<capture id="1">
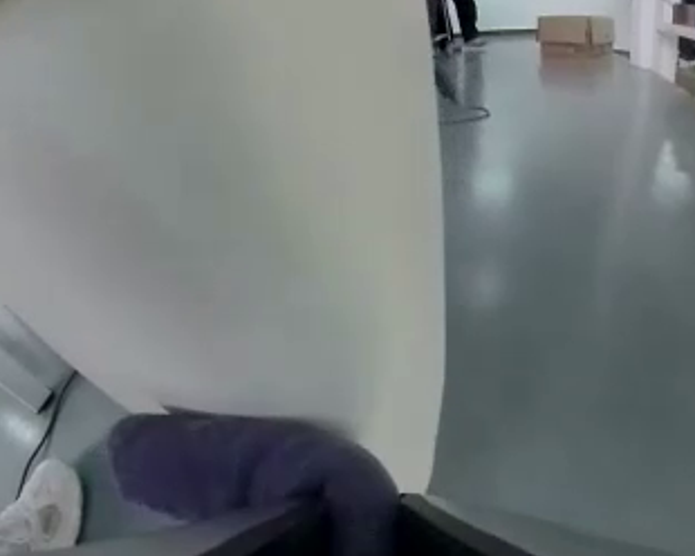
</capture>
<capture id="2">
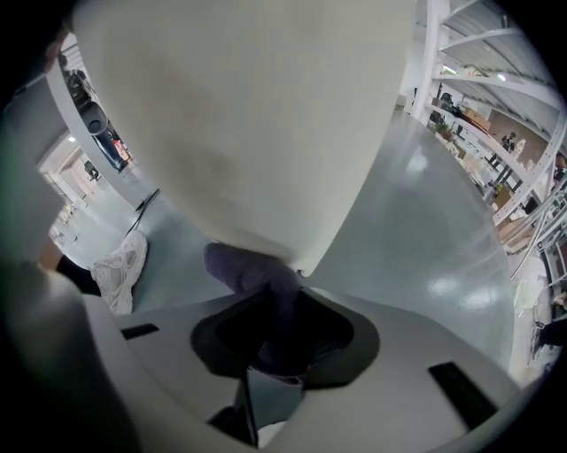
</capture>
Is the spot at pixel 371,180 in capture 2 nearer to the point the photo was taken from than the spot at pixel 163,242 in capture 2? no
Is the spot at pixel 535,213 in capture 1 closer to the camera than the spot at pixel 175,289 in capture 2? no
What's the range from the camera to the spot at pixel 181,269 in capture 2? roughly 25cm
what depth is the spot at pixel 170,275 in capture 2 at roughly 24cm
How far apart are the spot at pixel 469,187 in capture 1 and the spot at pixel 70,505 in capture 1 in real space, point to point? roughly 90cm
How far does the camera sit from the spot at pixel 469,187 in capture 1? roughly 74cm
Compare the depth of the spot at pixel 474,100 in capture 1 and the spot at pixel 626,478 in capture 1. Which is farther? the spot at pixel 474,100 in capture 1
